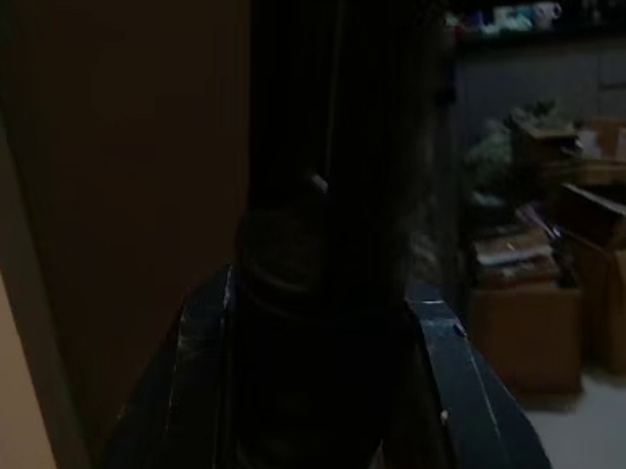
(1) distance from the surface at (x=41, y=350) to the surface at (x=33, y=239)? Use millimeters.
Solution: About 164 millimeters
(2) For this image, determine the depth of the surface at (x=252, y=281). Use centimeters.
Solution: About 8.0 centimeters
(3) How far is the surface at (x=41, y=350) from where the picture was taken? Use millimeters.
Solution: About 909 millimeters
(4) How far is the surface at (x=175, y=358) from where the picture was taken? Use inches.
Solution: About 3.2 inches
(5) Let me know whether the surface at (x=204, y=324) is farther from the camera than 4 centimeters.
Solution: Yes
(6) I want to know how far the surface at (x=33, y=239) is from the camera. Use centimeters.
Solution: About 88.9 centimeters
